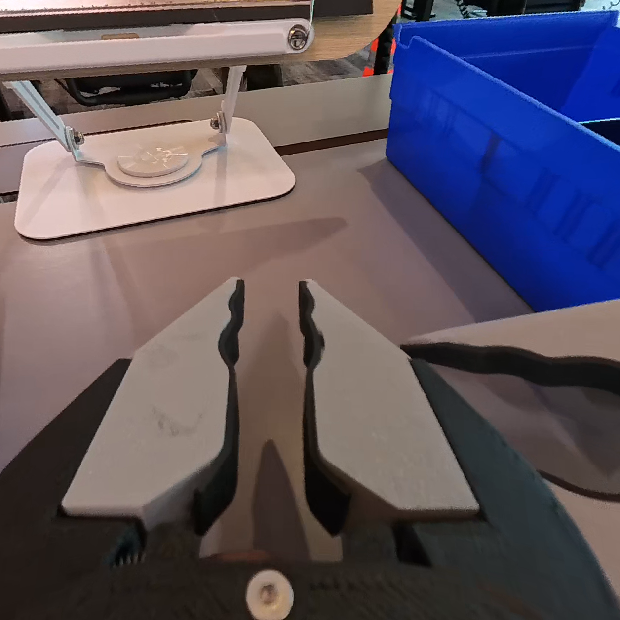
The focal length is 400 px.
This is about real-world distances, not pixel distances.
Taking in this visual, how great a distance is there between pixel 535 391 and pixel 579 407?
0.78 inches

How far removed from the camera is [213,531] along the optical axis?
158mm

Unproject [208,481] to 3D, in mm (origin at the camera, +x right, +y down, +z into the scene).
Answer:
(-18, 30, 67)

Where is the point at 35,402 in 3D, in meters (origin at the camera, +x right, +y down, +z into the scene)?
(-0.141, 0.047, 0.189)

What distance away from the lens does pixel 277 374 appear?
213 mm

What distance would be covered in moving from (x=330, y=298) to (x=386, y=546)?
0.235 feet

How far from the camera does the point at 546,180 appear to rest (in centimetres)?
22.5

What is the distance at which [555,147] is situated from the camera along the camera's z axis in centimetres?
21.4

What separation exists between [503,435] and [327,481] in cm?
16.0

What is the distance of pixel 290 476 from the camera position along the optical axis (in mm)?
177

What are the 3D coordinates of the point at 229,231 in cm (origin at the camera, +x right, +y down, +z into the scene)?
(-6.3, -5.9, 29.8)

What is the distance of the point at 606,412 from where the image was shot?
212 mm

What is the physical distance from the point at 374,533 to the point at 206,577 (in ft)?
0.08

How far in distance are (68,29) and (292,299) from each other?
0.18 metres

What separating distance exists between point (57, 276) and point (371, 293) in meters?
0.21

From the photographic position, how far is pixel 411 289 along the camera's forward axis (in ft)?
0.88

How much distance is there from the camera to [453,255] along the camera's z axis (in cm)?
29.4

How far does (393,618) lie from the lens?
4.8cm
